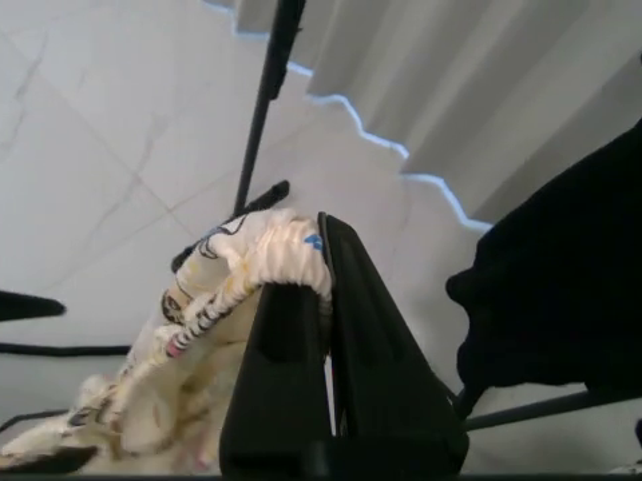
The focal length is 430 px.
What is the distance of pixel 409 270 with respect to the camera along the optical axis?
1.20 metres

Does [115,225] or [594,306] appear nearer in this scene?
[594,306]

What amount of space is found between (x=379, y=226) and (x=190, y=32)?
2.980ft

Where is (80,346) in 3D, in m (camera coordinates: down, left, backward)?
(0.226, 0.510, -0.862)

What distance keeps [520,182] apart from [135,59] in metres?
1.18

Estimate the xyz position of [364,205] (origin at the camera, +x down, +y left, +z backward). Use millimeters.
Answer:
(-104, -119, -1265)

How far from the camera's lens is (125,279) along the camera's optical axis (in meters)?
0.96

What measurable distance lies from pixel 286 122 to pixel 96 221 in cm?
63.9

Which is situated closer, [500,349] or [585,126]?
[500,349]

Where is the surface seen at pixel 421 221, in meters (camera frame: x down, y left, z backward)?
(-0.058, -0.287, -1.293)

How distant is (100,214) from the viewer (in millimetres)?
1018

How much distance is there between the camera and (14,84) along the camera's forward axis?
1.11m

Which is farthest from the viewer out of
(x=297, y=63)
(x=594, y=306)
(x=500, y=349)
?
(x=297, y=63)

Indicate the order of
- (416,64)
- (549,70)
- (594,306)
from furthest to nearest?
1. (416,64)
2. (549,70)
3. (594,306)

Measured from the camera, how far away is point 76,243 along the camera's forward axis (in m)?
0.97

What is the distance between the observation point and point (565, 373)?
575 mm

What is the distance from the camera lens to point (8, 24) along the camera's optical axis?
120.2 cm

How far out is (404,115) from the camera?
132.3cm

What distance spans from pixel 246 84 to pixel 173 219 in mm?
555

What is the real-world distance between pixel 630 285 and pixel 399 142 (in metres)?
0.97

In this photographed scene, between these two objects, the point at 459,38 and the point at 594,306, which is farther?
the point at 459,38

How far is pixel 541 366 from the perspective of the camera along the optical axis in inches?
23.90

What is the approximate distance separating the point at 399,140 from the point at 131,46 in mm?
899
